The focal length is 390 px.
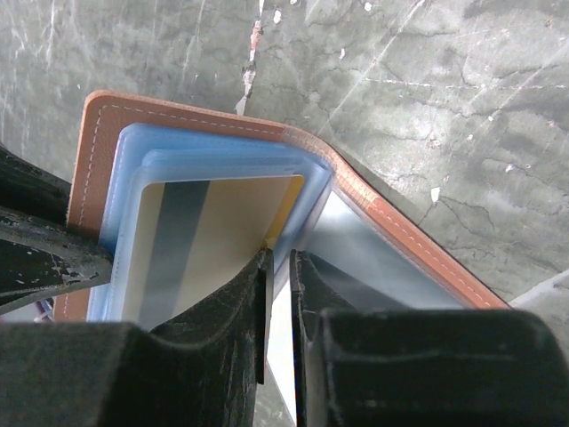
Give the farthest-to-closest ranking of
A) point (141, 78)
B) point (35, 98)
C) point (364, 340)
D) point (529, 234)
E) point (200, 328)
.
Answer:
point (35, 98), point (141, 78), point (529, 234), point (200, 328), point (364, 340)

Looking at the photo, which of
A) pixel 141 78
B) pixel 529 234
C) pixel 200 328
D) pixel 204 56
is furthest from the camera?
pixel 141 78

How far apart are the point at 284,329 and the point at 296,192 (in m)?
0.066

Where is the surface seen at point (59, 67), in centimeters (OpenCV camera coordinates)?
(-15.2, -9.9, 26.3)

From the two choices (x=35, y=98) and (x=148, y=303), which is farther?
(x=35, y=98)

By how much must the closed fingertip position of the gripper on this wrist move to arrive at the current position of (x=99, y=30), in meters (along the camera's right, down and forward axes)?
(-0.103, -0.120, 0.068)

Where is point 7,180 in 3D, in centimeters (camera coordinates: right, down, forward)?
(-8.5, -1.0, 12.0)

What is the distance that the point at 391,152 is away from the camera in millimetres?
118

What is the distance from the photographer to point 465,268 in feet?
0.365

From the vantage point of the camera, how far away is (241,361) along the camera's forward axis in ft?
0.238

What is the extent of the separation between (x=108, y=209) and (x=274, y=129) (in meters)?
0.057

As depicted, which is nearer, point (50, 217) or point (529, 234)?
point (529, 234)

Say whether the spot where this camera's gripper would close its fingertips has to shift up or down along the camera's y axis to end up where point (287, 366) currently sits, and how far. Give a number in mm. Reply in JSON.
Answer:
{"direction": "down", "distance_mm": 51}

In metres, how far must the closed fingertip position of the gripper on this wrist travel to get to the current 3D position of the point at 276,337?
0.047

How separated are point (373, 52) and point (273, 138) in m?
0.041

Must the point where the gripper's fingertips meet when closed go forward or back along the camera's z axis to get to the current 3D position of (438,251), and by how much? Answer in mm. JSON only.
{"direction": "back", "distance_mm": 36}

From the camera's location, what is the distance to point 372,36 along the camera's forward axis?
0.371 feet

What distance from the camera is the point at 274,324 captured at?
17.6cm

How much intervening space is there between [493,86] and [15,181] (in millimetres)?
140

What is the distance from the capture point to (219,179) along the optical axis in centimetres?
12.3

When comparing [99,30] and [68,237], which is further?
[99,30]

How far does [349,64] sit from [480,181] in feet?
0.174

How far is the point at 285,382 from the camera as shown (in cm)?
17.9

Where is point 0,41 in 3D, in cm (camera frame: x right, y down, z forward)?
(-23.8, -14.4, 32.7)

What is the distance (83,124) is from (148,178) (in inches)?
0.85

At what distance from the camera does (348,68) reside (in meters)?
0.121

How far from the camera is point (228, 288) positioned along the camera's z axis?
0.104 m
